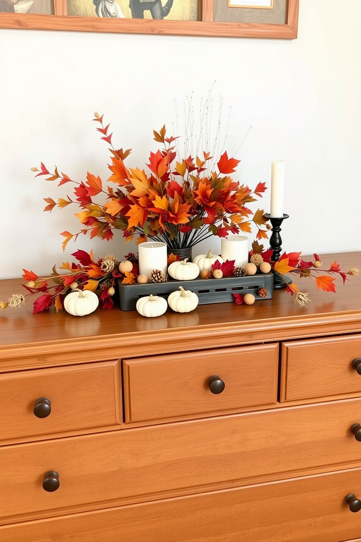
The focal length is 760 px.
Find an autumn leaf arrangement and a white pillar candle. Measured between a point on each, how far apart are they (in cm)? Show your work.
Autumn leaf arrangement: at (160, 197), depth ≈ 203.7 cm
White pillar candle: at (277, 188), depth ≈ 220.2 cm
Gap across the image ≈ 33.5 cm
Depth gap = 220.2 − 203.7 = 16.5 cm
Distance = √(gap across the image² + depth gap²) = √(33.5² + 16.5²) = 37.3 cm
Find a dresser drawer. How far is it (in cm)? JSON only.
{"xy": [192, 382], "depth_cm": 198.4}
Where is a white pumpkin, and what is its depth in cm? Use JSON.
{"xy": [80, 302], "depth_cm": 200.2}
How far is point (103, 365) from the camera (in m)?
1.918
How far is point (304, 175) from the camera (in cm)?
256.0
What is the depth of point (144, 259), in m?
2.089
